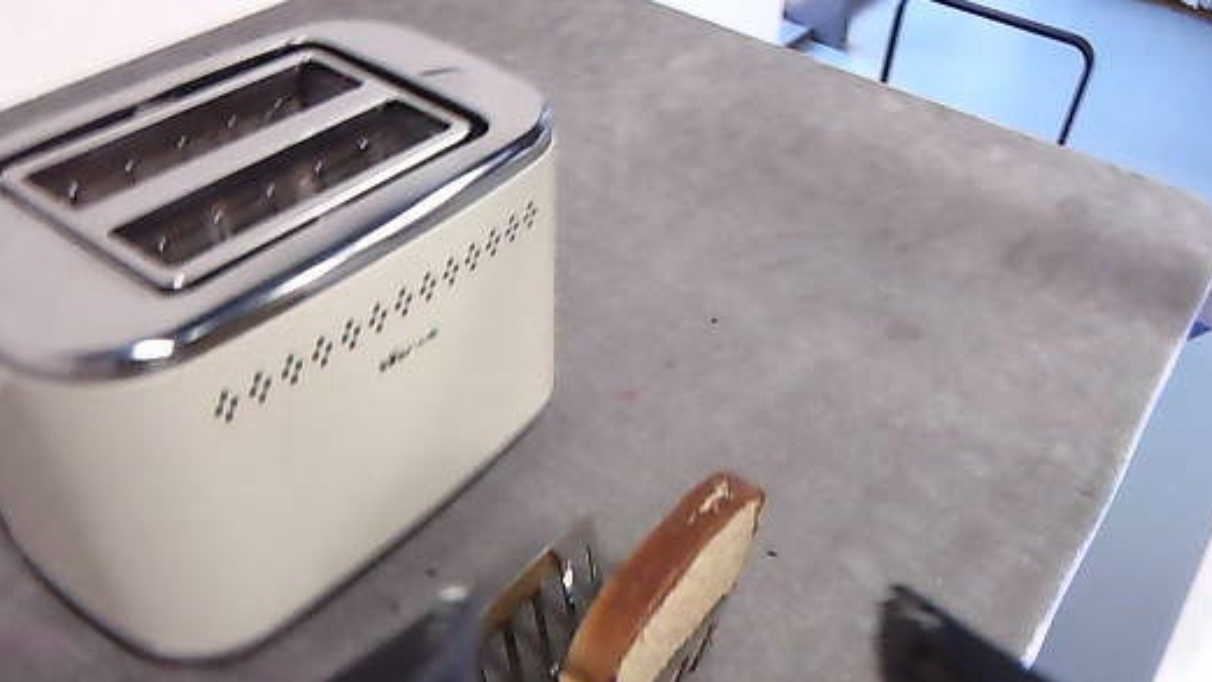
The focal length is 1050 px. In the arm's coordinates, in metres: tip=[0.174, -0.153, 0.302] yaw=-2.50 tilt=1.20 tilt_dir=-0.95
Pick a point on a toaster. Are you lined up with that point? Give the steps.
Toaster: at (250, 317)
Spot straight below the gripper: below the picture
Offset right in the picture ≈ -0.139 m
Offset up in the picture ≈ 0.206 m
Picture right, in the arm's axes = (cos(yaw), sin(yaw)) = (cos(-2.50), sin(-2.50)) = (-0.801, -0.598)
Picture up, in the arm's axes = (-sin(yaw), cos(yaw)) = (0.598, -0.801)
Move = offset right × picture right + offset up × picture up = -0.139 × (-0.801, -0.598) + 0.206 × (0.598, -0.801) = (0.235, -0.082) m
New position = tip + move = (0.174, -0.153) + (0.235, -0.082) = (0.409, -0.235) m
Distance to move = √(0.235² + (-0.082)²) = 0.249 m
Lined up (within 0.02 m)? 0.249 ≥ 0.02, so no
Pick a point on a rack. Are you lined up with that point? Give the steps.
Rack: at (531, 645)
Spot straight below the gripper: below the picture
Offset right in the picture ≈ -0.053 m
Offset up in the picture ≈ 0.204 m
Picture right, in the arm's axes = (cos(yaw), sin(yaw)) = (cos(-2.50), sin(-2.50)) = (-0.801, -0.598)
Picture up, in the arm's axes = (-sin(yaw), cos(yaw)) = (0.598, -0.801)
Move = offset right × picture right + offset up × picture up = -0.053 × (-0.801, -0.598) + 0.204 × (0.598, -0.801) = (0.164, -0.132) m
New position = tip + move = (0.174, -0.153) + (0.164, -0.132) = (0.338, -0.285) m
Distance to move = √(0.164² + (-0.132)²) = 0.211 m
Lined up (within 0.02 m)? 0.211 ≥ 0.02, so no
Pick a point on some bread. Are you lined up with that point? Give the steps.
Bread: at (645, 645)
Spot straight below the gripper: below the picture
Offset right in the picture ≈ -0.003 m
Offset up in the picture ≈ 0.125 m
Picture right, in the arm's axes = (cos(yaw), sin(yaw)) = (cos(-2.50), sin(-2.50)) = (-0.801, -0.598)
Picture up, in the arm's axes = (-sin(yaw), cos(yaw)) = (0.598, -0.801)
Move = offset right × picture right + offset up × picture up = -0.003 × (-0.801, -0.598) + 0.125 × (0.598, -0.801) = (0.077, -0.098) m
New position = tip + move = (0.174, -0.153) + (0.077, -0.098) = (0.251, -0.251) m
Distance to move = √(0.077² + (-0.098)²) = 0.125 m
Lined up (within 0.02 m)? 0.125 ≥ 0.02, so no
